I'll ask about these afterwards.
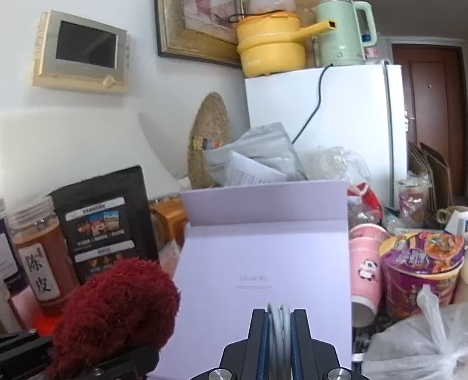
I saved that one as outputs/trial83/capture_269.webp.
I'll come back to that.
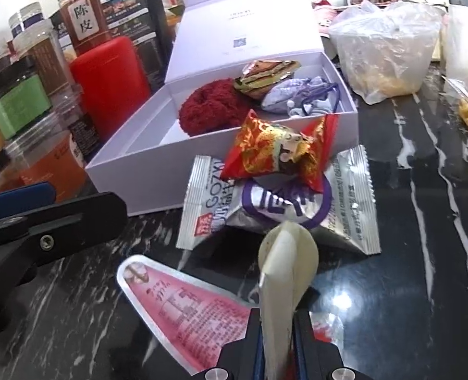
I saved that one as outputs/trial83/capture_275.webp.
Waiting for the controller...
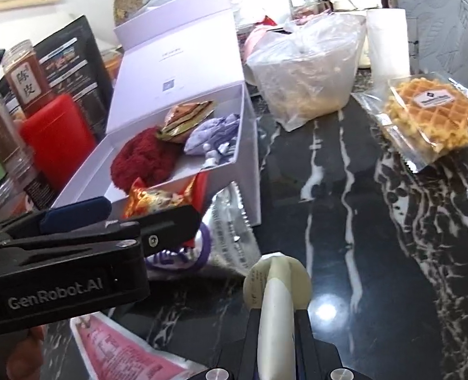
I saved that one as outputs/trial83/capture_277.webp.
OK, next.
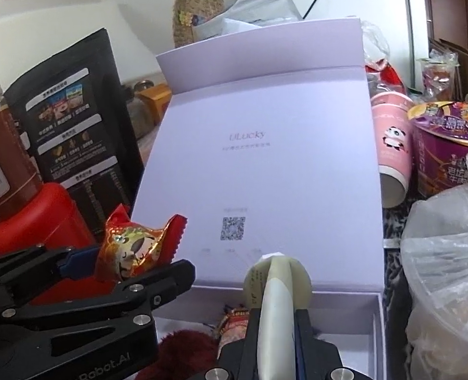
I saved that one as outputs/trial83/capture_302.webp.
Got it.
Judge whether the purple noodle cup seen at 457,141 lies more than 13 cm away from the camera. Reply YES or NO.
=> YES.
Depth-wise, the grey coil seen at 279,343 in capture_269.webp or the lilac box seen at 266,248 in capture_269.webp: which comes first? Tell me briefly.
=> The closer one is the grey coil.
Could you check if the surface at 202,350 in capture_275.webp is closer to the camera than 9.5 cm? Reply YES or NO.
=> NO.
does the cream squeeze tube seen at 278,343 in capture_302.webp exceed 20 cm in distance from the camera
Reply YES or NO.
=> NO.
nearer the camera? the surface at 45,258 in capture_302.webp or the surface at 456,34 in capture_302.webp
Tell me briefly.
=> The surface at 45,258 in capture_302.webp is closer.
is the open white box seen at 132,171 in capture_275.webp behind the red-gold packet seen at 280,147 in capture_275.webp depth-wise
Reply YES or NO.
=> YES.
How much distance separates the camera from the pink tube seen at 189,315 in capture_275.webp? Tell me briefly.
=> Depth: 14.7 cm.
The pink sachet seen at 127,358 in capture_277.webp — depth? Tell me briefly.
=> 15.9 cm.
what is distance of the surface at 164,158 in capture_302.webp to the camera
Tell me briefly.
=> The camera is 29.4 cm from the surface at 164,158 in capture_302.webp.
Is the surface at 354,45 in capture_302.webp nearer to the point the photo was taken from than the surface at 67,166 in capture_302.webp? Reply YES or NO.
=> YES.
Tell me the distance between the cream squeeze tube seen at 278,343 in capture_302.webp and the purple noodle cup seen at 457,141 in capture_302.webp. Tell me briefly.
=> Around 27.4 cm.
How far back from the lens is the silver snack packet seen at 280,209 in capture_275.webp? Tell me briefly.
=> Depth: 15.5 cm.
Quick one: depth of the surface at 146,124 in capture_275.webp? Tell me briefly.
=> Maybe 34.2 cm.
